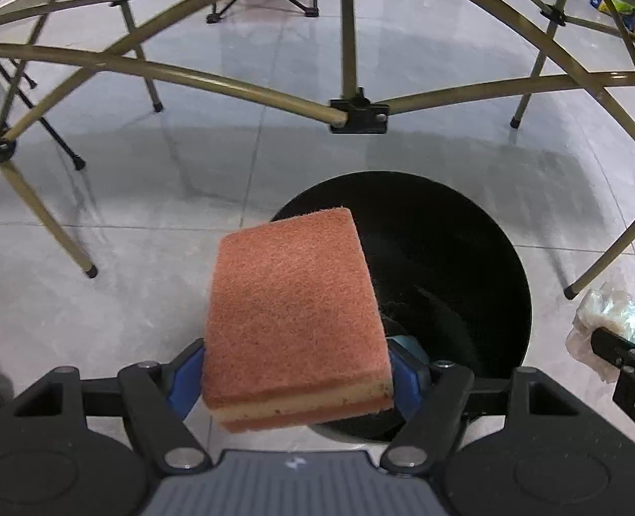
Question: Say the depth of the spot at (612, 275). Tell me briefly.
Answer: Around 58.7 centimetres.

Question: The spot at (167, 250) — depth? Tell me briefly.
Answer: It's about 60.2 centimetres away.

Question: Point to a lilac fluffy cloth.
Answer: I can't see the lilac fluffy cloth here.

